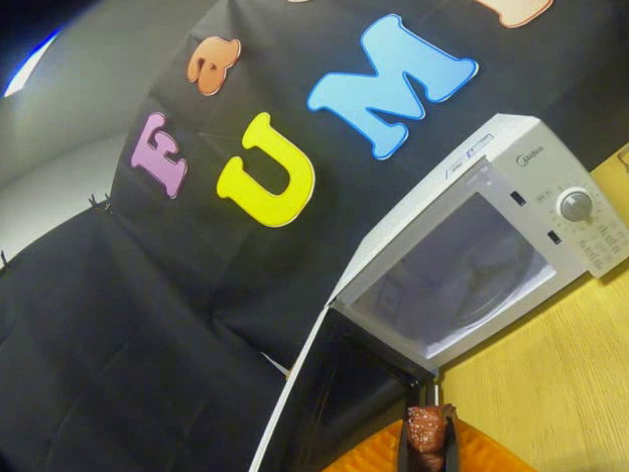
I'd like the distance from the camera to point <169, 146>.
about 102.6 cm
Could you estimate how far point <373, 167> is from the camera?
about 78.1 cm
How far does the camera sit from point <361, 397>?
about 33.7 cm
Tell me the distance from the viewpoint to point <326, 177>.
about 84.1 cm
